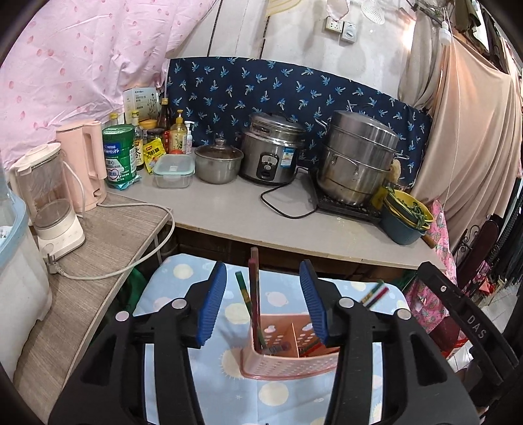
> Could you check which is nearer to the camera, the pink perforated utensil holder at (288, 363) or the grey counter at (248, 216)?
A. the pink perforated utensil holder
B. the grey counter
A
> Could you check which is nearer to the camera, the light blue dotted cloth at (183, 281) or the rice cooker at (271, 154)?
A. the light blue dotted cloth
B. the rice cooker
A
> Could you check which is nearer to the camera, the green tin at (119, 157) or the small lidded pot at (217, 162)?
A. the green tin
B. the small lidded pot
A
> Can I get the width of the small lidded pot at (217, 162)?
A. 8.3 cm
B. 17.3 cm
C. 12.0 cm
B
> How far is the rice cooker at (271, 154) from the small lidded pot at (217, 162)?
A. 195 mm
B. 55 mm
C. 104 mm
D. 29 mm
A
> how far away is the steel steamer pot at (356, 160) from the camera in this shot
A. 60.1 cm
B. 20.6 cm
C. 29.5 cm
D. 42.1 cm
A
